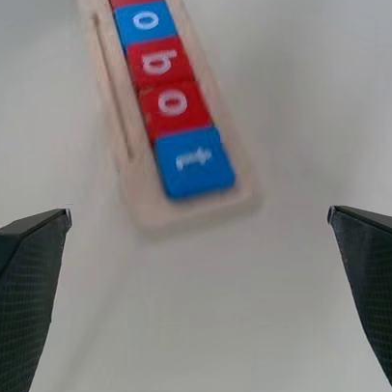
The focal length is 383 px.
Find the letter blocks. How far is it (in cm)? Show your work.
Location: (163, 80)
Endpoints: (106, 108), (213, 81)
Size in pixels = sqrt((213 - 106)^2 + (108 - 81)^2) = 110 px
Real size ≈ 6.1 cm
Distance from the camera = focal length * real size / size in pixels = 383 * 6.1 / 110 = 21.2 cm
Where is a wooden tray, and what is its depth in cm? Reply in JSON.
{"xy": [134, 180], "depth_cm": 18.8}
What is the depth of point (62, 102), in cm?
21.3
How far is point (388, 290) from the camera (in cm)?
7.7
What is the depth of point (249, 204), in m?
0.184
